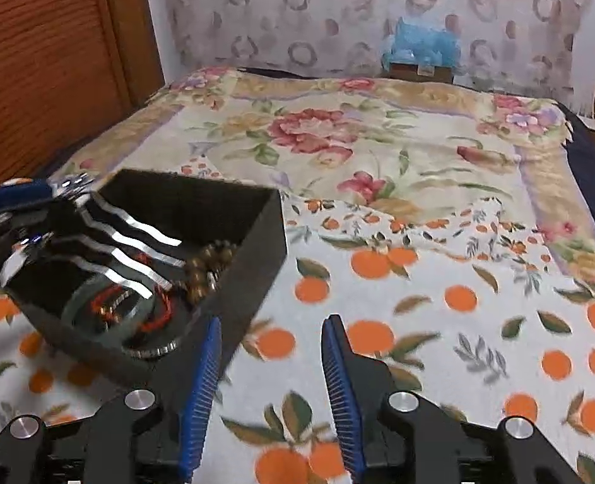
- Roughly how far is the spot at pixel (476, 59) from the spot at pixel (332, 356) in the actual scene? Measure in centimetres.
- 199.3 cm
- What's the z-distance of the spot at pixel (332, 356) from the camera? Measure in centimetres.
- 10.6 cm
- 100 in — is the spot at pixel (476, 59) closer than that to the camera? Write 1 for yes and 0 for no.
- 1
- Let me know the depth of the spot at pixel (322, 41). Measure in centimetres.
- 183.7 cm
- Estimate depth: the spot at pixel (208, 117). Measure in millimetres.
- 1140 mm
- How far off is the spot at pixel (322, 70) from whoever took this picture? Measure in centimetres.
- 194.6 cm
